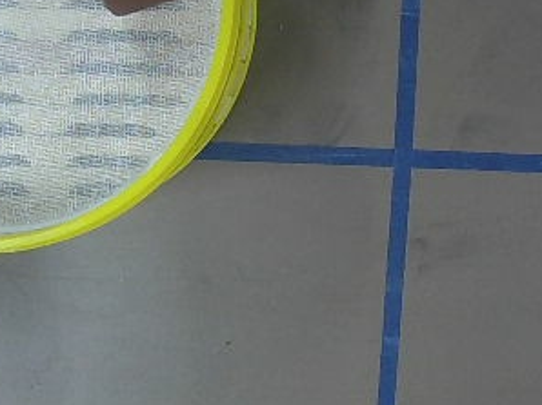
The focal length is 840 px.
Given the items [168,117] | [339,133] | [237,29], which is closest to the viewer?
[237,29]

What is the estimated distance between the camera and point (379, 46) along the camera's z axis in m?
0.448

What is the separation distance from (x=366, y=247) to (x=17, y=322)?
0.661 feet

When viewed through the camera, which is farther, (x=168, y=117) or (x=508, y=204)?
(x=508, y=204)

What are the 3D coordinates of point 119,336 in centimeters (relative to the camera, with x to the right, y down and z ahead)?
(-8.6, 7.6, 47.9)

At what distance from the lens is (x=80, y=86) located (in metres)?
0.370

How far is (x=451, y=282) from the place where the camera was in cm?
46.5

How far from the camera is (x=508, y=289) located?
18.27 inches

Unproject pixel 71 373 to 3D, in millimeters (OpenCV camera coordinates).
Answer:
(-114, 98, 483)

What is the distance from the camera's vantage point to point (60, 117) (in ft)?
1.222

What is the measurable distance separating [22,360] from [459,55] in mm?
297

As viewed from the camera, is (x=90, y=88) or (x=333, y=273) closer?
(x=90, y=88)

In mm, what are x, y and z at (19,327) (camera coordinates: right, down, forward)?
(-142, 71, 481)

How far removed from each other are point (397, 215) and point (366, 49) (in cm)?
9.1

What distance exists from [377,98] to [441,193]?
0.063m

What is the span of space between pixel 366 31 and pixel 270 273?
142 millimetres

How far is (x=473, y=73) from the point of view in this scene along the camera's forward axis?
44.7 centimetres

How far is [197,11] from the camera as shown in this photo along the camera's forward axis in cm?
36.1

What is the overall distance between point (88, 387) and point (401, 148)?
8.81 inches

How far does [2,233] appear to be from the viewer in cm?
36.1

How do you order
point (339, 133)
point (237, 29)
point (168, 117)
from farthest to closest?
point (339, 133), point (168, 117), point (237, 29)

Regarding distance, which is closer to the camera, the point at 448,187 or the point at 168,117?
the point at 168,117

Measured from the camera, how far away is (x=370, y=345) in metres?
0.473
